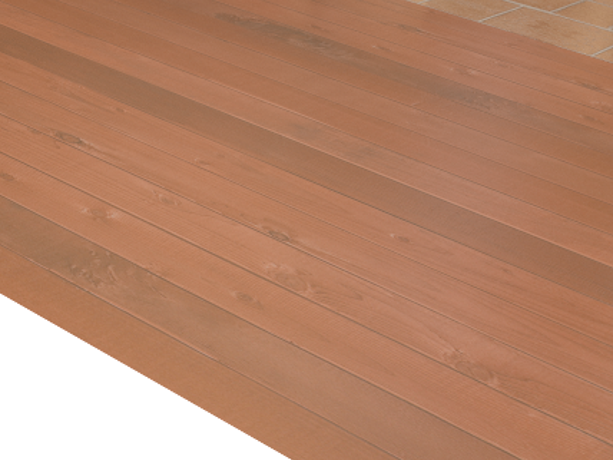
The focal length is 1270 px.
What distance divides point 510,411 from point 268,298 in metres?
0.64

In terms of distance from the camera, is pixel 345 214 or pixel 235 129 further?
pixel 235 129

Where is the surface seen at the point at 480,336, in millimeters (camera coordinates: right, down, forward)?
(407, 249, 3029)

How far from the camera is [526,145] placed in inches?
165

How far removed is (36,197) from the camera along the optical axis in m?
3.37

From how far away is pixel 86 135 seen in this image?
12.5ft

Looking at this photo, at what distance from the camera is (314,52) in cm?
479

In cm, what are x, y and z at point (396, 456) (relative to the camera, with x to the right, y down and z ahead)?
(18, 45, 255)

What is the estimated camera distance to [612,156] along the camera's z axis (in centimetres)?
419

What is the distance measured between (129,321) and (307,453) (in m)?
0.58

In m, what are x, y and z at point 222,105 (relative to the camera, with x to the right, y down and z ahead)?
(-0.28, -0.41, 4.17)

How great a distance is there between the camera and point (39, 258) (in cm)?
307

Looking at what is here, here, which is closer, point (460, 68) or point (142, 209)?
point (142, 209)

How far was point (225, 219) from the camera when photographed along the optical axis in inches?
134

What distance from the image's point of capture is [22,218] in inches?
128

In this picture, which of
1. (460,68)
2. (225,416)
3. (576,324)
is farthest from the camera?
(460,68)

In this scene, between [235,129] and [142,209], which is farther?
[235,129]

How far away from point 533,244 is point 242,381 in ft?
3.74

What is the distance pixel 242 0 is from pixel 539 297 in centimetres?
248

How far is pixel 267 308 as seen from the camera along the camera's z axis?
9.86ft

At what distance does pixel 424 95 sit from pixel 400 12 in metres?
1.02

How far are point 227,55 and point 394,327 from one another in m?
1.91

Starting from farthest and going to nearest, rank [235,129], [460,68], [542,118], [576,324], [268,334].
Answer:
1. [460,68]
2. [542,118]
3. [235,129]
4. [576,324]
5. [268,334]
